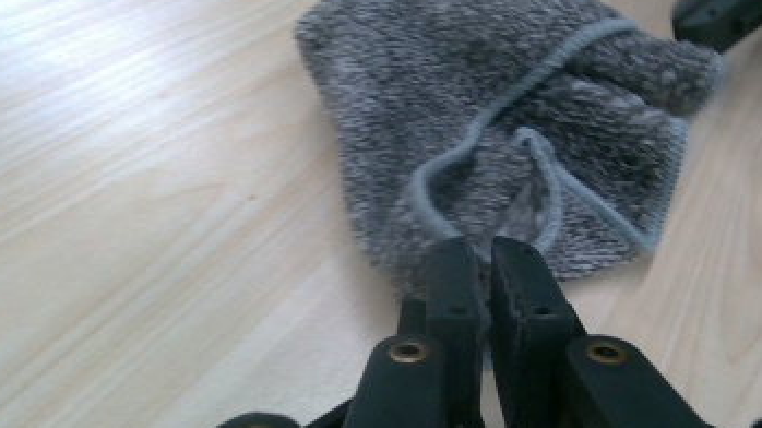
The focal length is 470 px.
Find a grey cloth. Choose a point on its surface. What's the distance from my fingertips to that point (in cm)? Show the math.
Where the fingertips would meet: pixel (477, 274), depth ≈ 11.2 cm
Grey cloth: pixel (509, 103), depth ≈ 16.8 cm
Ahead = object depth - fingertip depth = 16.8 - 11.2 = 5.6 cm
Right of the fingertips ≈ 1.7 cm
Down from the fingertips ≈ -5.7 cm
Distance = √(ahead² + right² + down²) = √(5.6² + 1.7² + (-5.7)²) = 8.2 cm
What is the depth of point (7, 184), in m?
0.152
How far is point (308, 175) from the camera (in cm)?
16.8
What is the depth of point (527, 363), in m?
0.076
